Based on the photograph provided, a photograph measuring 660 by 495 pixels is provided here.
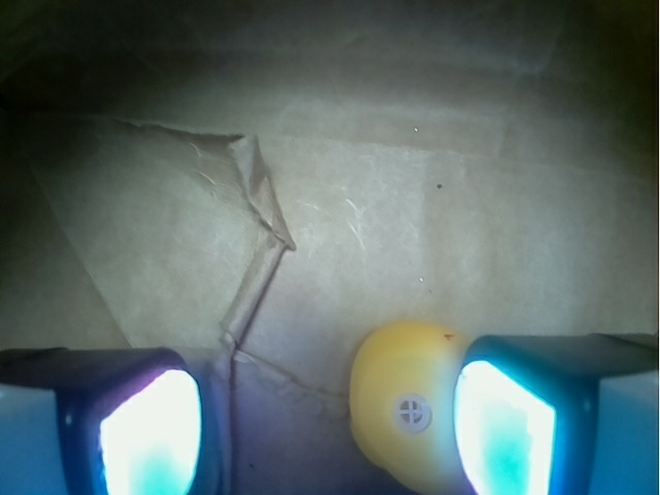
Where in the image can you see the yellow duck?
[403, 407]

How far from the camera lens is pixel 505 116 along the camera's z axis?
0.084 meters

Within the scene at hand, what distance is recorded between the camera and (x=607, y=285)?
78mm

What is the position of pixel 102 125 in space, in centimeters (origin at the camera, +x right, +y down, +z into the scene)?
(-6.0, -3.6, 9.3)

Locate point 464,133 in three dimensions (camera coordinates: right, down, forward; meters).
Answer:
(0.039, -0.030, 0.085)

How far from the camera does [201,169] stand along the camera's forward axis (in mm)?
90

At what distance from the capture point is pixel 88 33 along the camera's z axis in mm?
82

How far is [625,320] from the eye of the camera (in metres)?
0.076

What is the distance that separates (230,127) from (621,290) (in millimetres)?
108

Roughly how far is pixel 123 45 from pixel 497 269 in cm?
11.3

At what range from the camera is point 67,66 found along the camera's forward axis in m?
0.088

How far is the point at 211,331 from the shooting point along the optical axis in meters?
0.084

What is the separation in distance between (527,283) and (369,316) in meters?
0.039

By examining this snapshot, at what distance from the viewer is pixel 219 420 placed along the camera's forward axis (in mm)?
81

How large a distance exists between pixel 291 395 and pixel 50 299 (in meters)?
0.070
